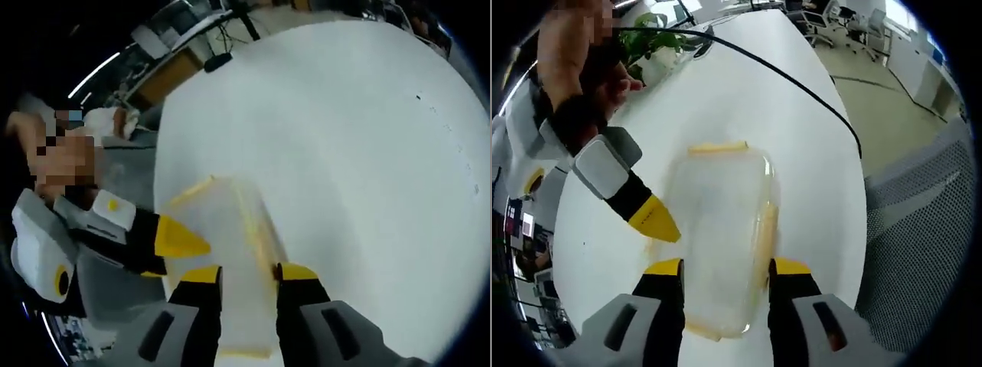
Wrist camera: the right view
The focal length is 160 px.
Query: how far away is the white worktop at pixel (753,106) from the camera in this shot
(Unit: inches) Return JSON.
Result: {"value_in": 10.4}
Query: Please tell me the depth of the point at (653,57) as seen from the camera. (Unit: inches) Return JSON.
Result: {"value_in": 14.2}
Query: Estimate how far from the lens the point at (699,172) is. (Unit: inches) Return JSON.
Result: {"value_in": 9.5}
Query: Which is farther from the spot the photo was taken from, the point at (759,85) or the point at (797,177)? Return JSON.
Result: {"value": "point at (759,85)"}
Query: What's the z-distance of the point at (687,200) from the camera? (Unit: inches) Return JSON.
Result: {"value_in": 9.1}
